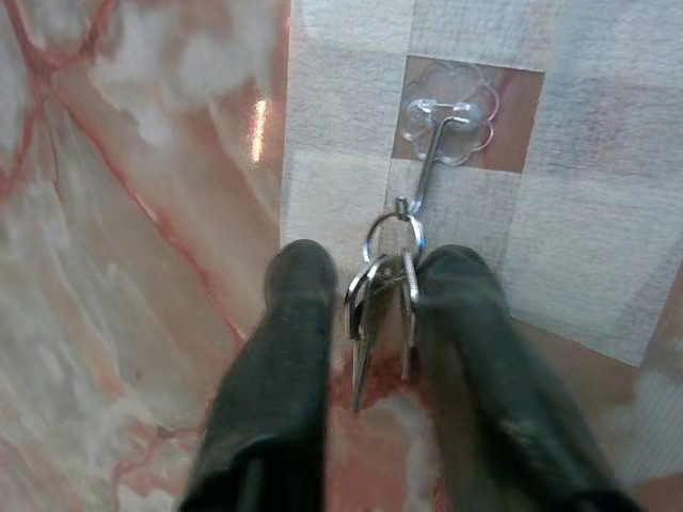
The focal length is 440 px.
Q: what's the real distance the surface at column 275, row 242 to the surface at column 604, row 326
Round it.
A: 10 cm
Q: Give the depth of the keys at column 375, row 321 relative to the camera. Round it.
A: 13 cm
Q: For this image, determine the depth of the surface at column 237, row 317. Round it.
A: 16 cm
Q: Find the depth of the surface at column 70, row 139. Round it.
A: 18 cm
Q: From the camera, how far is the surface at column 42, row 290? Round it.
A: 23 cm
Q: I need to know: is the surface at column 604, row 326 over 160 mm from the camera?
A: Nope
